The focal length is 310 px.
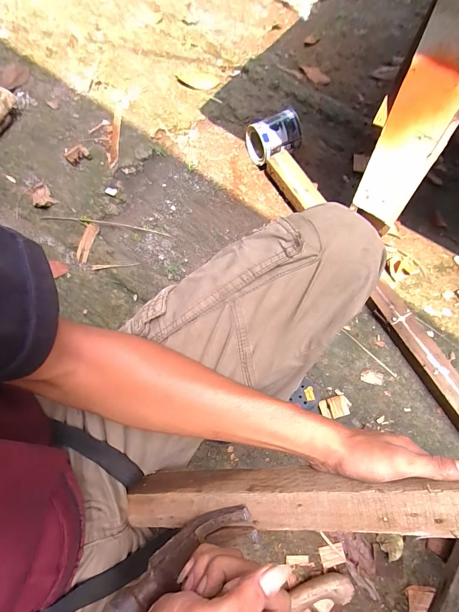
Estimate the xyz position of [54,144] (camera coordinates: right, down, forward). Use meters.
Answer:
(-0.516, -0.469, 1.045)

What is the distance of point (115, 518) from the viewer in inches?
11.62

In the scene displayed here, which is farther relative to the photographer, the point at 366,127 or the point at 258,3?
the point at 258,3

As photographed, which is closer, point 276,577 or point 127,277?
point 276,577

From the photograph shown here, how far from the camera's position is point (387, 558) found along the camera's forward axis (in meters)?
0.52

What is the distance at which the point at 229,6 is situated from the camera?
1382mm

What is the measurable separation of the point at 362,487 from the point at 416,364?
53.4 centimetres

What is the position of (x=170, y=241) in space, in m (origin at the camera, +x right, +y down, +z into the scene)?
(-0.155, -0.164, 0.883)

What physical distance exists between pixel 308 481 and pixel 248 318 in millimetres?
171

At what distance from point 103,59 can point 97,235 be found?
2.295 feet

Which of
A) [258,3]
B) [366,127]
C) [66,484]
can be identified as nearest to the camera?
[66,484]

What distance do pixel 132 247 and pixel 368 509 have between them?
819mm

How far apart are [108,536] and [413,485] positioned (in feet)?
0.96

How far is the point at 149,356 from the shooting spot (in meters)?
0.27

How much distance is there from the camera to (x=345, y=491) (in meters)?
0.24

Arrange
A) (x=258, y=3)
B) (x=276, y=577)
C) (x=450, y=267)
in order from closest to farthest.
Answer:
(x=276, y=577) < (x=450, y=267) < (x=258, y=3)

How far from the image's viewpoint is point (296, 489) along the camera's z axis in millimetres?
262

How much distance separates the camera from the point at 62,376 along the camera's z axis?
0.812 ft

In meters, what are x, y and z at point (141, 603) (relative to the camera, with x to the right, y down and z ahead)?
(-0.071, 0.240, 0.221)

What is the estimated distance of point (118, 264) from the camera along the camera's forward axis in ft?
2.76

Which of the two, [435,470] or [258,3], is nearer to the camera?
[435,470]

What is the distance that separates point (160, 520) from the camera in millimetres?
312

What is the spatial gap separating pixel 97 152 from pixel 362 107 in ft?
2.92
